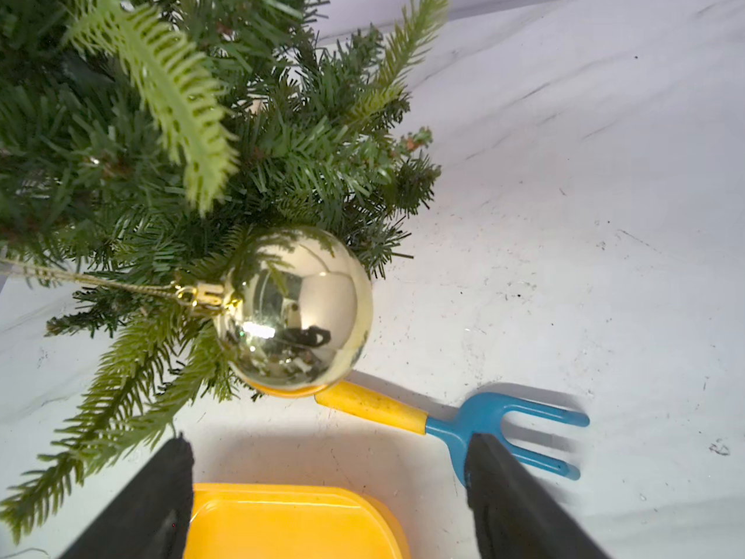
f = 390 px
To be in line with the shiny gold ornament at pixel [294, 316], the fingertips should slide 1.1 cm to the left.
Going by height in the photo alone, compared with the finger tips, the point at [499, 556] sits lower.
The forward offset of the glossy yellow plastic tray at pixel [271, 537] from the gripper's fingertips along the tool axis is 13.8 cm.
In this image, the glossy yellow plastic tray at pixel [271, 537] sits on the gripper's left.
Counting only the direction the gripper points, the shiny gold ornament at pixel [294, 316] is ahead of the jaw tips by 4.3 cm.
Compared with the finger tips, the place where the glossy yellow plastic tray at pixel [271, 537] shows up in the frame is lower.
